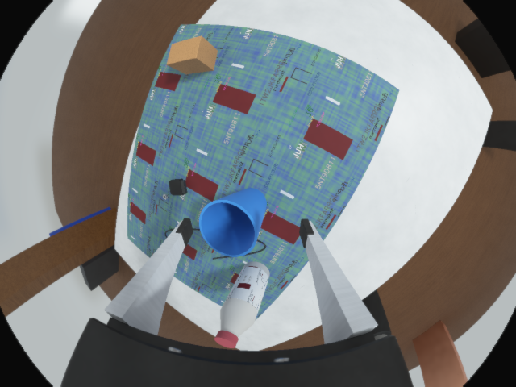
Measured from the fingertips, the bottle is 16.1 cm away.
The range from the camera to the plug is 30.4 cm.
The forward offset of the box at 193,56 from the gripper's fingertips along the gripper's axis is 15.1 cm.
Looking down the gripper's axis, the fingertips are behind point 305,322 by 6.6 cm.
Taken left-right from the claw, the cup is located 2.7 cm to the left.
Distance from the fingertips to point 350,154: 19.5 cm.
The alignment correction needed for the box in the tool frame is 8.5 cm to the left and 17.8 cm up.
